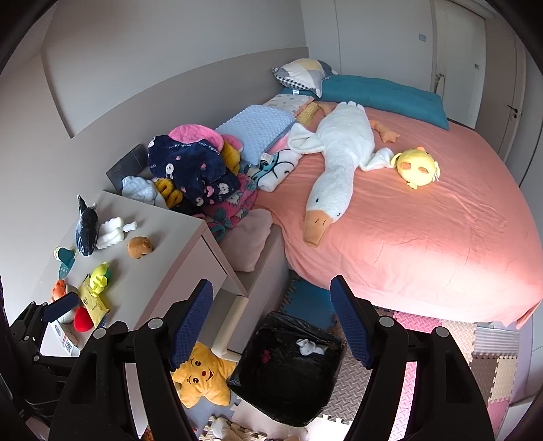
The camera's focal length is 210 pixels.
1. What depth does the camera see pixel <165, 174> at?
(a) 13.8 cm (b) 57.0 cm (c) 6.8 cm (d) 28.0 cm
(b) 57.0 cm
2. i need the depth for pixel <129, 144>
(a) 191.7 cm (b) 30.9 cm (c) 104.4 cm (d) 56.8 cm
(d) 56.8 cm
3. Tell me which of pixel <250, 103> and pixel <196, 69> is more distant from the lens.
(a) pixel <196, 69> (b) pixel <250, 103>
(b) pixel <250, 103>
